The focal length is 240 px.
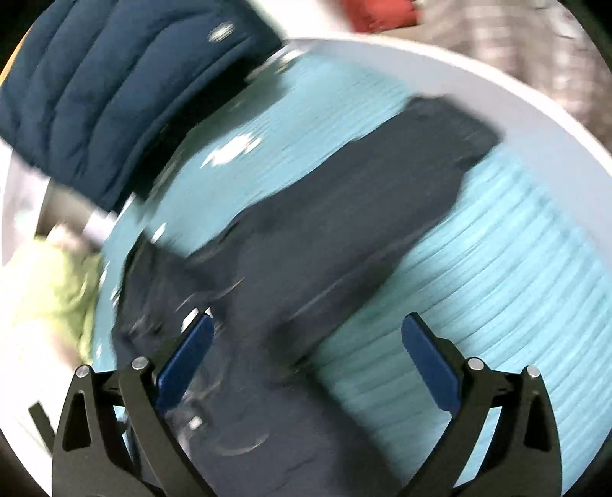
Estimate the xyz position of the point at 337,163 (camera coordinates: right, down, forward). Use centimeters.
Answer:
(3.8, -10.2, 26.7)

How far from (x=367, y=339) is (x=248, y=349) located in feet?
0.387

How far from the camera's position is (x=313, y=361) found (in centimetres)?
21.2

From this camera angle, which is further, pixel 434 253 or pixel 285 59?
pixel 285 59

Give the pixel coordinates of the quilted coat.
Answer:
(114, 95)

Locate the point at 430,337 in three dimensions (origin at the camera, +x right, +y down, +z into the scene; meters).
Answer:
(0.050, 0.035, 0.080)

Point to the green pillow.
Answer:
(50,298)

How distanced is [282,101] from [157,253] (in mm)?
393

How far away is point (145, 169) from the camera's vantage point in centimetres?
49.6

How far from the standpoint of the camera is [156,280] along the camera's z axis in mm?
343

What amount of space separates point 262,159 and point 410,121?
0.245 meters

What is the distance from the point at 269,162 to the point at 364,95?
0.195m

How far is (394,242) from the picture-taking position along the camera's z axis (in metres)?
0.201

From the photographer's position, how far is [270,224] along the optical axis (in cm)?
26.7

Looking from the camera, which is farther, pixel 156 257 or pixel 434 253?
pixel 156 257

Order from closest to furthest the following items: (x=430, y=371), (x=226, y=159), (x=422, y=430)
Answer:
(x=430, y=371), (x=422, y=430), (x=226, y=159)

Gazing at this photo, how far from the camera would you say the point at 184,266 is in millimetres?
359

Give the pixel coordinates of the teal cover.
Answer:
(516,267)

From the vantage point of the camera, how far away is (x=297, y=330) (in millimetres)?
211

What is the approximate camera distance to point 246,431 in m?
0.192

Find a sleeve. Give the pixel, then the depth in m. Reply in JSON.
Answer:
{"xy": [382, 199], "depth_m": 0.219}
